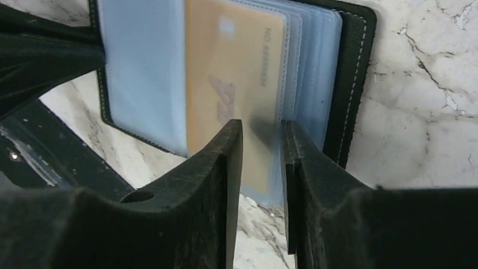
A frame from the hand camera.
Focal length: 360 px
sideways move to the gold-tan card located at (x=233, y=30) (millimeters; count right as positive) = -13
camera depth of the gold-tan card (millimeters) = 157
